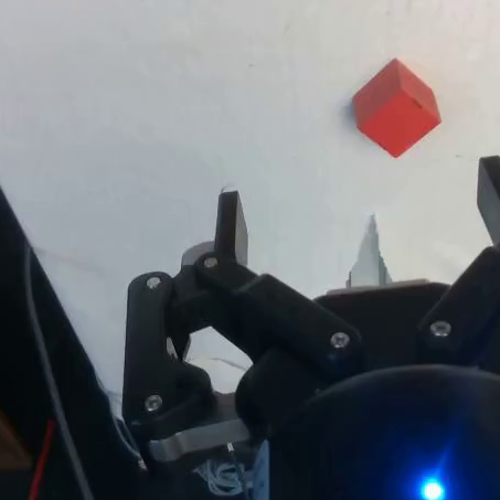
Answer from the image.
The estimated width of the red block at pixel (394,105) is 2.6 inches.
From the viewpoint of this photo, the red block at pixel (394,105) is 21.4 inches away.
